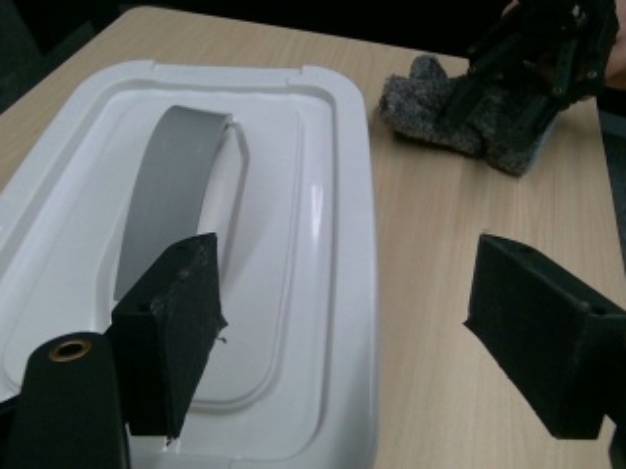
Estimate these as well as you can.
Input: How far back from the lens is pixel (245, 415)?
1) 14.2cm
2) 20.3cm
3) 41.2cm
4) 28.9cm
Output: 1)
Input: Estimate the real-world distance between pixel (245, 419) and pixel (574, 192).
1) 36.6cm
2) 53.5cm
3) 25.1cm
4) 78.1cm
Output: 1)
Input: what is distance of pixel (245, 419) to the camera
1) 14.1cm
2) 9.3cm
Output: 1)
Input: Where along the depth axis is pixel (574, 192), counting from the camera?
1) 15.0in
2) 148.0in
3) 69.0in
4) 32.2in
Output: 1)
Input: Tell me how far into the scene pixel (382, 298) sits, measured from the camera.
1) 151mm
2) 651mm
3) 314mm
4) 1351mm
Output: 3)
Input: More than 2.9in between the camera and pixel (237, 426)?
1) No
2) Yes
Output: 2)
